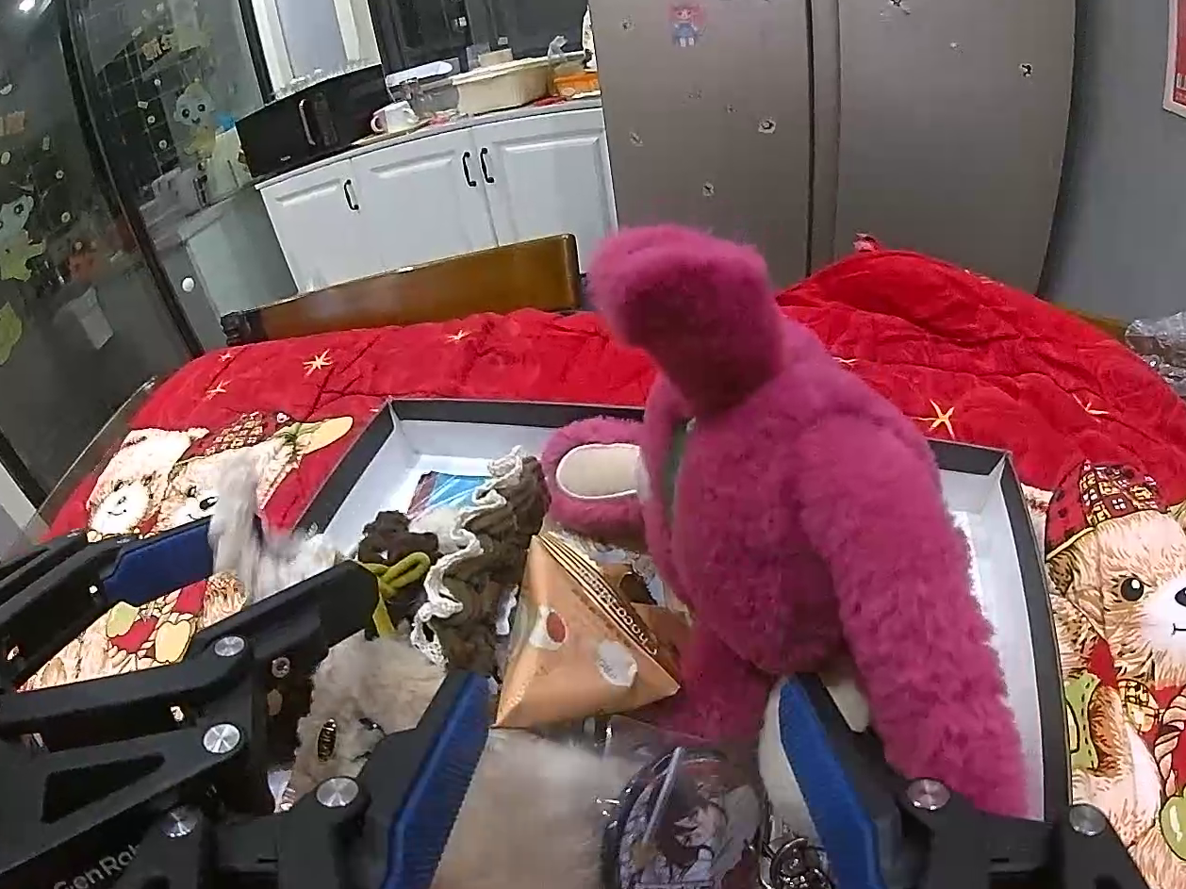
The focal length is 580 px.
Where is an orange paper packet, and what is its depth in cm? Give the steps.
Location: (585, 635)
Edges: (514, 620), (674, 654)
Span in pixels = sqrt((674 - 514)**2 + (654 - 620)**2) = 164 px
Physical span ~ 4.7 cm
Depth = focal length * physical span / span in pixels = 580 * 4.7 / 164 = 16.6 cm
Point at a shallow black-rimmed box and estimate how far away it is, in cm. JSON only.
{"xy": [1006, 475], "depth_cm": 21.6}
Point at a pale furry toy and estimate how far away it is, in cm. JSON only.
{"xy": [519, 833], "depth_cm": 11.0}
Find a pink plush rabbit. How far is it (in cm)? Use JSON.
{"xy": [795, 532], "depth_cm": 11.1}
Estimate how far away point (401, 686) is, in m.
0.13
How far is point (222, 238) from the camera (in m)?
1.55
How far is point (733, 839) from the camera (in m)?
0.14
